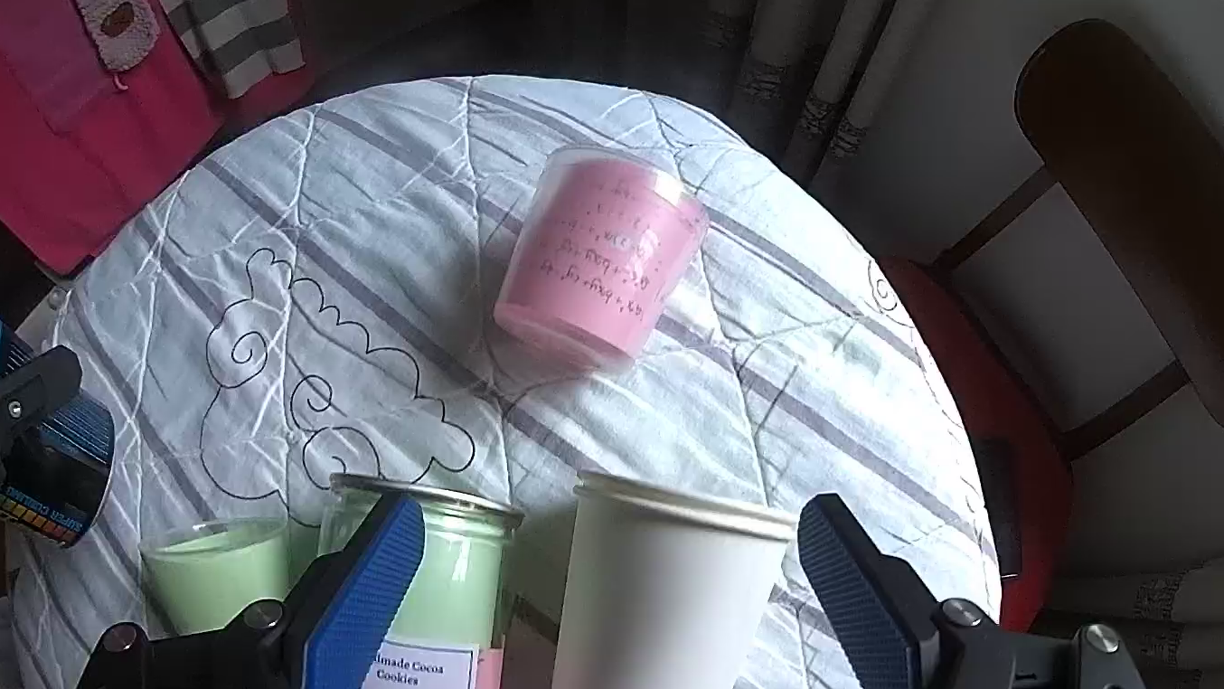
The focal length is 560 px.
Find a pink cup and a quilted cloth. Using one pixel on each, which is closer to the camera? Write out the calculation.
Pink cup: pixel (610, 235), depth ≈ 18.6 cm
Quilted cloth: pixel (289, 321), depth ≈ 22.9 cm
Compare the depths: 18.6 < 22.9
Closer: pink cup
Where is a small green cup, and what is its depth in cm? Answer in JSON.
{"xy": [209, 571], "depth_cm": 14.0}
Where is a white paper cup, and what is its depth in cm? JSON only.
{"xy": [671, 579], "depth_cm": 13.9}
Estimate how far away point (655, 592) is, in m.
0.140
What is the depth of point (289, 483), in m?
0.202
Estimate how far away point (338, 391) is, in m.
0.217
